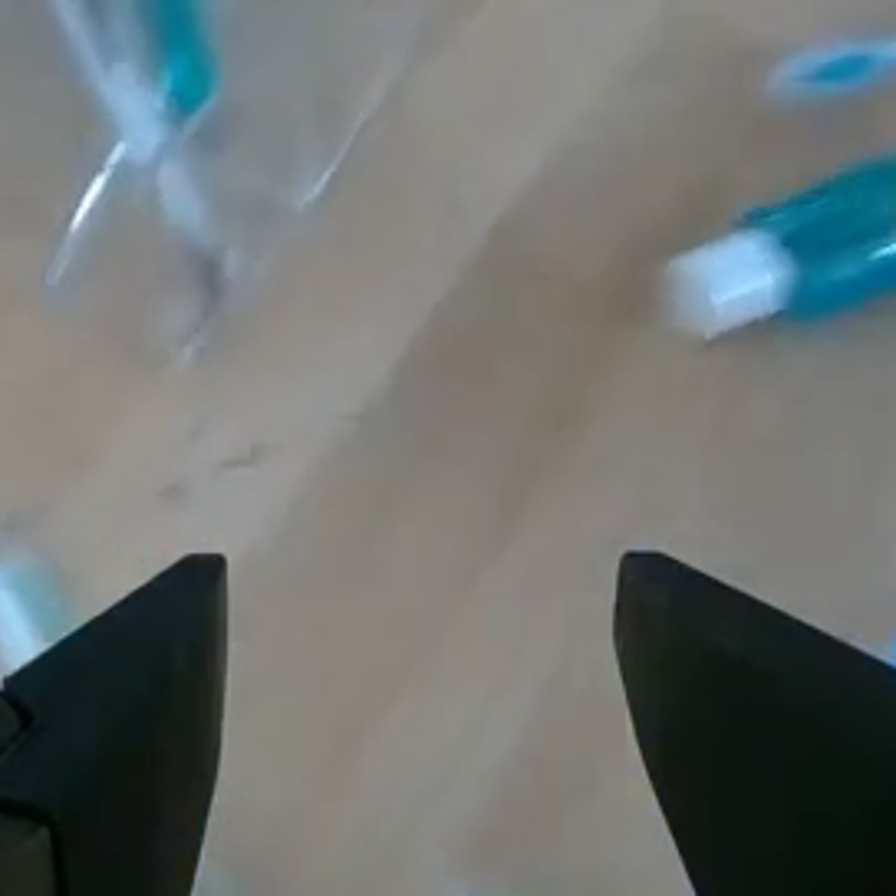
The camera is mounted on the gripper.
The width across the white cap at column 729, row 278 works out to 2.9 cm.
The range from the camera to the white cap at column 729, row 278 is 25.8 cm.
